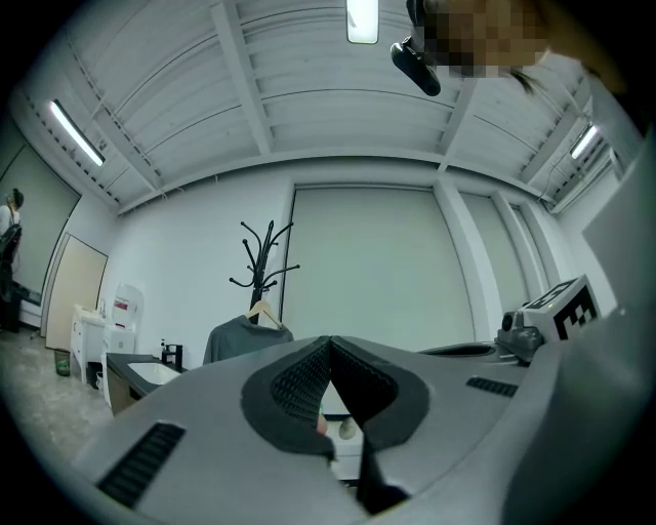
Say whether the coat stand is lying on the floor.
No, the coat stand is not lying on the floor.

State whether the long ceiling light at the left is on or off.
The ceiling light at the left is on.

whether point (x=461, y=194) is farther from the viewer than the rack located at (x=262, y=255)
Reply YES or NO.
YES.

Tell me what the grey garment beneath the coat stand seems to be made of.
The grey garment seems to be made of fabric.

